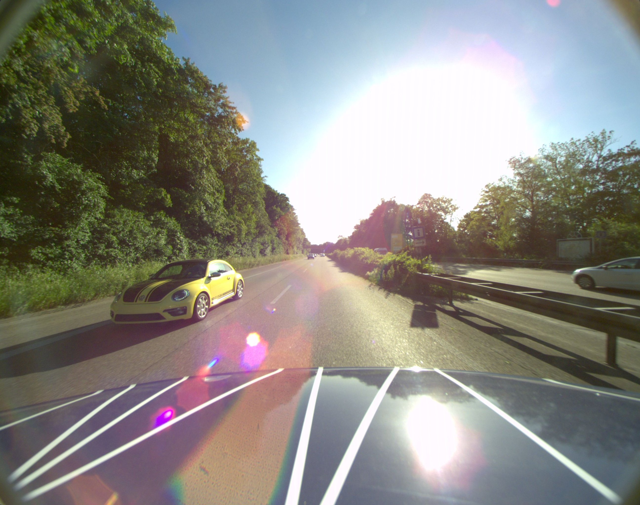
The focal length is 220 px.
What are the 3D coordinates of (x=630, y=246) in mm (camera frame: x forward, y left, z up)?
(16095, -22184, 593)

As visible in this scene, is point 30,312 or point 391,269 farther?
point 391,269

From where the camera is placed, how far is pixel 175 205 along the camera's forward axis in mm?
20386

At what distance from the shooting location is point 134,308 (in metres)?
4.80

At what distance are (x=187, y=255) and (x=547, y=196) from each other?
33.6m

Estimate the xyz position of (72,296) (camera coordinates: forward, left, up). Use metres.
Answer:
(7.61, 8.42, -1.39)

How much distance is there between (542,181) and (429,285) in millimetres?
27617

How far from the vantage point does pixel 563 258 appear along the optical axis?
18142 mm

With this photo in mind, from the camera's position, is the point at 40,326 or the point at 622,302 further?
the point at 622,302

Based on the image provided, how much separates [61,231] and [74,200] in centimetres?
161

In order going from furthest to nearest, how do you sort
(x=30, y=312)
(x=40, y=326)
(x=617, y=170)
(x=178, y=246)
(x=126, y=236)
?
(x=617, y=170) → (x=178, y=246) → (x=126, y=236) → (x=30, y=312) → (x=40, y=326)

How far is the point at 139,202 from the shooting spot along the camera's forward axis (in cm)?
1596

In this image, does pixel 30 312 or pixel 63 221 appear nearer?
pixel 30 312

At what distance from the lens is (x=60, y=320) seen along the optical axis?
20.7ft

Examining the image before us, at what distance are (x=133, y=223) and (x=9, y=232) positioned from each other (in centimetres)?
550

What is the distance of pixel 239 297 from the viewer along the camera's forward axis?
7.90m

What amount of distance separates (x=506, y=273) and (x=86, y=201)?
26.8 metres

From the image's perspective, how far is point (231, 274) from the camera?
25.7 ft

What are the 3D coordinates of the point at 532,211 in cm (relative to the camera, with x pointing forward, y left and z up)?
(2455, -2307, 475)

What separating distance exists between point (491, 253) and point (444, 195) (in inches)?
997

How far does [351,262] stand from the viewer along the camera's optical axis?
75.6 feet

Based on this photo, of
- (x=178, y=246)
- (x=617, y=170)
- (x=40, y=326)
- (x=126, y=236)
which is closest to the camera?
(x=40, y=326)

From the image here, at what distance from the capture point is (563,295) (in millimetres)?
9229
